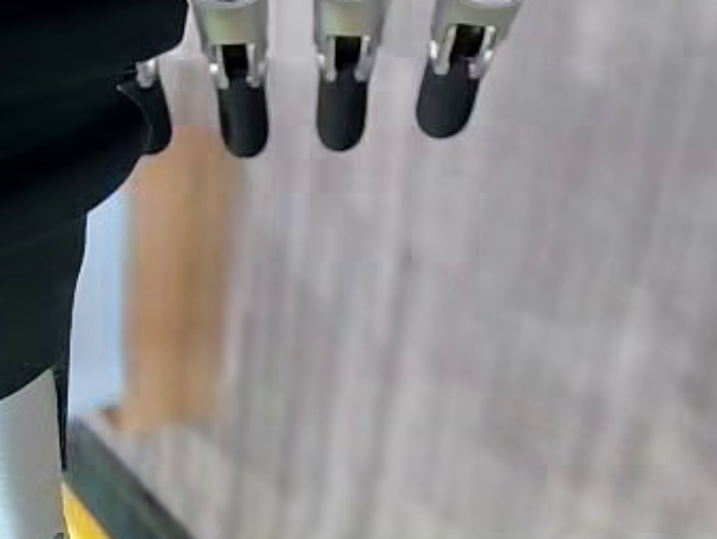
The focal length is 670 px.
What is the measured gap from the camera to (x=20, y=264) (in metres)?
0.065

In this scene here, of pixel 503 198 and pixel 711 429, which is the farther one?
pixel 503 198

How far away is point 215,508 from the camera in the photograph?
1.047m

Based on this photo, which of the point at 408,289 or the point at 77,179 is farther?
the point at 408,289

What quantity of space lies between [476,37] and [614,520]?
580 millimetres

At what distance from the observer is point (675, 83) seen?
1.697ft

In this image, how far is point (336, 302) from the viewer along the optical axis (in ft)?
2.635

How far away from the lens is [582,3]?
54.8 cm

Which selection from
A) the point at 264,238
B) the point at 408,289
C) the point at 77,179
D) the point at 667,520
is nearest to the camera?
the point at 77,179

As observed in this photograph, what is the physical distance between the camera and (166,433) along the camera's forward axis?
1.102 metres

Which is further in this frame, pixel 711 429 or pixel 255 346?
pixel 255 346

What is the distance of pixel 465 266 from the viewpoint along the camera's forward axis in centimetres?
67.0

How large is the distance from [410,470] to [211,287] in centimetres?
36.6

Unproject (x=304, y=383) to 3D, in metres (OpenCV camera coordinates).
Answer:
(-0.071, 0.147, 0.864)

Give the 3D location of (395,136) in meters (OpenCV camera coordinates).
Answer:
(0.038, -0.138, 0.698)

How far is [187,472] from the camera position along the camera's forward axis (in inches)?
42.58

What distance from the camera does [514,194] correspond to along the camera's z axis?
619 millimetres

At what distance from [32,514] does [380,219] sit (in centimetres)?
65.9

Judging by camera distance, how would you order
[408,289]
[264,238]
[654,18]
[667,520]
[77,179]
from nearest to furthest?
[77,179], [654,18], [667,520], [408,289], [264,238]

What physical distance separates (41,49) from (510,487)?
0.698 meters

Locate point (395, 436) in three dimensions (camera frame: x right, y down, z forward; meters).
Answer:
(0.042, 0.192, 0.779)

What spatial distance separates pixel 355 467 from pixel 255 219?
338 millimetres

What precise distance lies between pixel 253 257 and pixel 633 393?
1.606 ft
